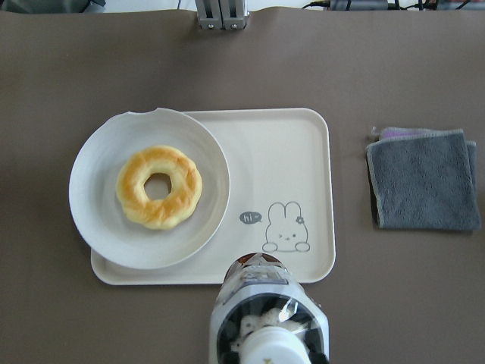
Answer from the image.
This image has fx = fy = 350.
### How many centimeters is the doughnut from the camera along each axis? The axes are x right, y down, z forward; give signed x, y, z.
(-9.9, 4.1, 42.8)

